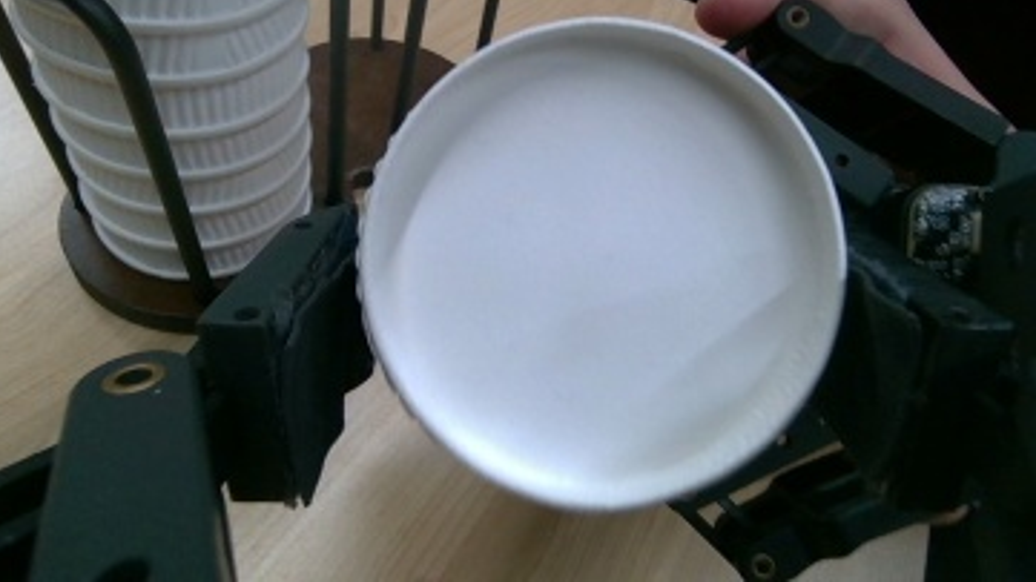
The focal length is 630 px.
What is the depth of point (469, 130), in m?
0.09
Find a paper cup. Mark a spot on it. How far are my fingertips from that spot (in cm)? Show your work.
Where the fingertips would meet: pixel (557, 249), depth ≈ 11.2 cm
Paper cup: pixel (601, 247), depth ≈ 8.5 cm
Ahead = object depth - fingertip depth = 8.5 - 11.2 = -2.7 cm
Right of the fingertips ≈ 0.4 cm
Down from the fingertips ≈ -0.1 cm
Distance = sqrt(ahead^2 + right^2 + down^2) = sqrt((-2.7)^2 + 0.4^2 + (-0.1)^2) = 2.7 cm
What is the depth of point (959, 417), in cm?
6.8
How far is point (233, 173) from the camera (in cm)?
19.3
